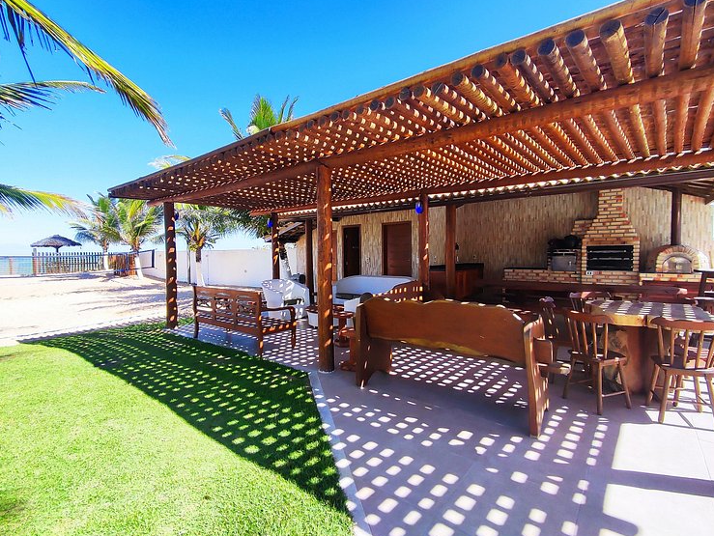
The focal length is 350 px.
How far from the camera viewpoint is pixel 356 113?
122 inches

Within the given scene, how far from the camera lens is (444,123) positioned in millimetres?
3441

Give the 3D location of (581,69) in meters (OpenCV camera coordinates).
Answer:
(1.49, -1.32, 2.27)

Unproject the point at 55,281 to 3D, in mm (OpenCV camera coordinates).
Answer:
(-15278, 664, 18190)

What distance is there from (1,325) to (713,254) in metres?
16.6

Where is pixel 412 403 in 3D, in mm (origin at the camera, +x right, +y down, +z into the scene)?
(543, 1320, 3435)

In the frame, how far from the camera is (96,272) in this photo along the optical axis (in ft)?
73.9

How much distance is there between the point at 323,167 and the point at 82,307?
1005 centimetres

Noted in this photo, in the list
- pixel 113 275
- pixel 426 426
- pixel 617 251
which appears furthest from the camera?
pixel 113 275

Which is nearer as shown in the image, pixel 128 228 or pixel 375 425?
pixel 375 425

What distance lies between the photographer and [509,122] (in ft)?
10.2

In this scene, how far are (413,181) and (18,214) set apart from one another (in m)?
7.25

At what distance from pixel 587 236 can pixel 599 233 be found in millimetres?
213

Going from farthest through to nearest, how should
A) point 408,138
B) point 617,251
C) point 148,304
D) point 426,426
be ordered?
point 148,304 → point 617,251 → point 408,138 → point 426,426

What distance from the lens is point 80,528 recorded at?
1.90 metres

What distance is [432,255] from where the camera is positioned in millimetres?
9953

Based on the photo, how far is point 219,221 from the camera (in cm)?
1687

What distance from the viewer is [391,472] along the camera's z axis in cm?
235

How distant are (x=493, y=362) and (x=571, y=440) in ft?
6.42

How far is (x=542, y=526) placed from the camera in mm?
1826

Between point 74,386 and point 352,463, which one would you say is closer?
point 352,463

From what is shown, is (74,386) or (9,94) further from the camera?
(9,94)

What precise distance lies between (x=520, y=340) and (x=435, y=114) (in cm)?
215
